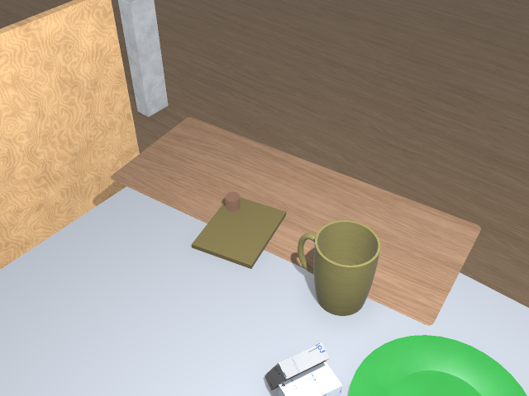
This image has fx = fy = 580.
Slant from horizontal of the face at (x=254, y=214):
0 deg
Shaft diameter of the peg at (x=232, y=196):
3 cm
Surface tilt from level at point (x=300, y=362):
24 deg
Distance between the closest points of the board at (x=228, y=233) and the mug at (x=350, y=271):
9 cm
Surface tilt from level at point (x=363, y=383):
9 deg
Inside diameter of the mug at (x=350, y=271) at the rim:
9 cm
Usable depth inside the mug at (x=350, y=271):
12 cm
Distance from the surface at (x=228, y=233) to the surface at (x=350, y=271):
29 cm
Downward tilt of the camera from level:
42 deg
